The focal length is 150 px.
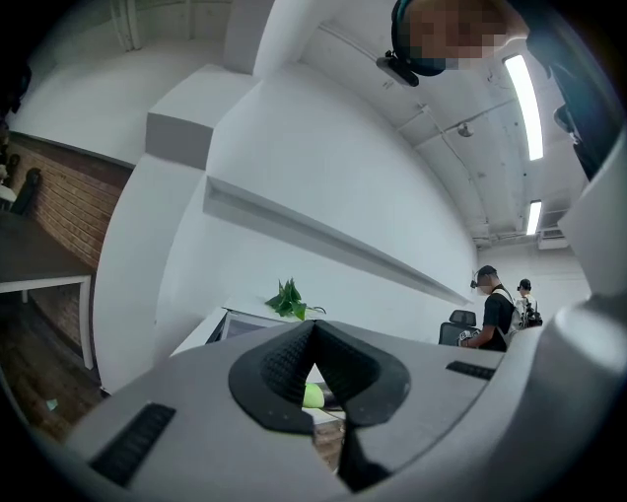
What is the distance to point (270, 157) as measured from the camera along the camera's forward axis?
732 millimetres

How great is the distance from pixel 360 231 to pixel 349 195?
9.64 inches

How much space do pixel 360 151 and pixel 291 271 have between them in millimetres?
1070

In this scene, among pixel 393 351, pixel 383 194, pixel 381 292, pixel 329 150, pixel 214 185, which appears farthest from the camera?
pixel 381 292

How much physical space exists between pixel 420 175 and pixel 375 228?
1.257 meters

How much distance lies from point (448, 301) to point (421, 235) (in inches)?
63.06

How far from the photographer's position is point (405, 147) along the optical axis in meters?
1.418

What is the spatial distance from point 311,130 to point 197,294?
124.0 cm

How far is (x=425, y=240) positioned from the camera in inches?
51.45

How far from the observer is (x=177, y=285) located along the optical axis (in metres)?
0.626

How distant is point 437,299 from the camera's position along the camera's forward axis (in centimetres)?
167.4

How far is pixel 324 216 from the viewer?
838 millimetres

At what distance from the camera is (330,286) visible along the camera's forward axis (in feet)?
3.303

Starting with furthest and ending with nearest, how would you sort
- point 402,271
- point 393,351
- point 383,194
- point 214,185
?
1. point 402,271
2. point 383,194
3. point 214,185
4. point 393,351

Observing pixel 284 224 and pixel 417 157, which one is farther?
pixel 417 157

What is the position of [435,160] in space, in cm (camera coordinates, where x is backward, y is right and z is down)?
(-159.6, 177.3, -132.5)

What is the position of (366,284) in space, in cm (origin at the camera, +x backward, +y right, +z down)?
(-114.0, 42.2, 27.0)

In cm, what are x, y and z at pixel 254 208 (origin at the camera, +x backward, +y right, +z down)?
(-84.6, -35.4, -25.6)

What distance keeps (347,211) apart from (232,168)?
27.65 inches

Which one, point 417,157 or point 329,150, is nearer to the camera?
point 329,150

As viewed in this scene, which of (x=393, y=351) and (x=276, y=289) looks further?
(x=276, y=289)

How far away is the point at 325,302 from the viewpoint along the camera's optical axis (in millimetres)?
981

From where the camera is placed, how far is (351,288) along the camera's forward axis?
107.8 centimetres
